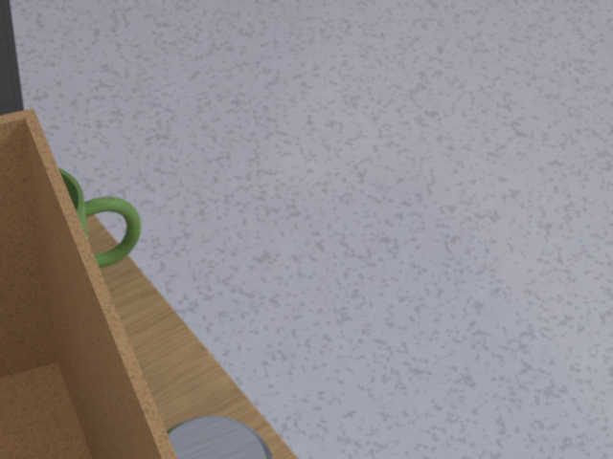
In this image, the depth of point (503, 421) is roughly 1.95 m.
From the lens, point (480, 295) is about 2.12 m away.
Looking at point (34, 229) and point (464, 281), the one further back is point (464, 281).
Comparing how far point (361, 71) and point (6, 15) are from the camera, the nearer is point (6, 15).
